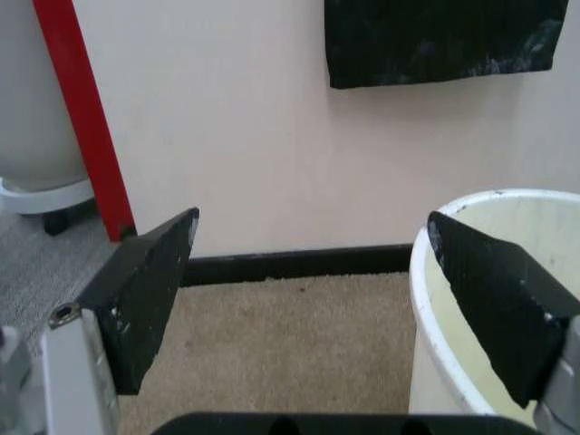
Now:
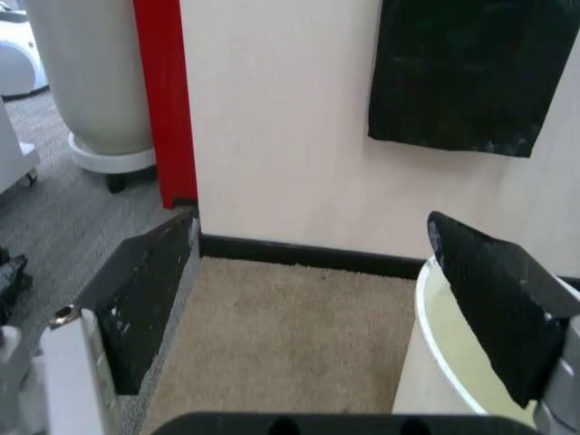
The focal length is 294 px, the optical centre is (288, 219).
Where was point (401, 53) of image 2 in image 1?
out of view
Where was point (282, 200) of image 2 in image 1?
[236, 199]
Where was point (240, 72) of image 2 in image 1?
[155, 37]
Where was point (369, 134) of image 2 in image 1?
[331, 84]
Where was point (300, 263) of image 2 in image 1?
[271, 276]
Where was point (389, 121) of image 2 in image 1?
[354, 60]
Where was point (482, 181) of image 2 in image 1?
[487, 124]
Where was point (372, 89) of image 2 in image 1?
[325, 20]
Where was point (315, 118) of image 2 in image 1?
[261, 80]
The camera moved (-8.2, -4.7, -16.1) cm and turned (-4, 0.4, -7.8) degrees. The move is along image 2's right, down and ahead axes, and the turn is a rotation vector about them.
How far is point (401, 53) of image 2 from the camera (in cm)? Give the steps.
In image 1: out of view, so can't triangulate
Depth: about 52.9 cm
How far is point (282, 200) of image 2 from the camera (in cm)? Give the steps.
In image 1: (236, 199)
Lens distortion: small
With the camera's turn undone = (236, 199) rotated by (4, -0.4, 7.8) degrees = (238, 171)
Parallax in x = 238 - 282 = -44 px
Pixels from centre = 238 - 288 = -50 px
Depth = (focal length * move right - pixels from centre * move ahead) / parallax = (294 * (-8.2) - (-50) * (-16.1)) / (-44) = (-2410.8 - 805) / (-44) = -3215.8 / (-44) = 73.1 cm
